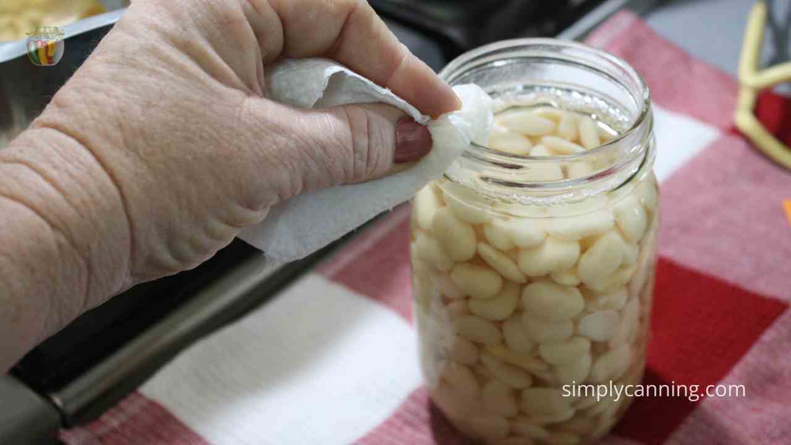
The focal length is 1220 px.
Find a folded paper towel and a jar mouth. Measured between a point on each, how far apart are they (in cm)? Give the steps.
Folded paper towel: pixel (369, 196), depth ≈ 35.4 cm
Jar mouth: pixel (559, 60), depth ≈ 41.9 cm
Difference across the image ≈ 8.0 cm
Depth difference = 41.9 - 35.4 = 6.5 cm
Distance = √(difference across the image² + depth difference²) = √(8.0² + 6.5²) = 10.3 cm
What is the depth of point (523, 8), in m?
0.556
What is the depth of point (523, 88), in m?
0.426
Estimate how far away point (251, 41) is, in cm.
32.9
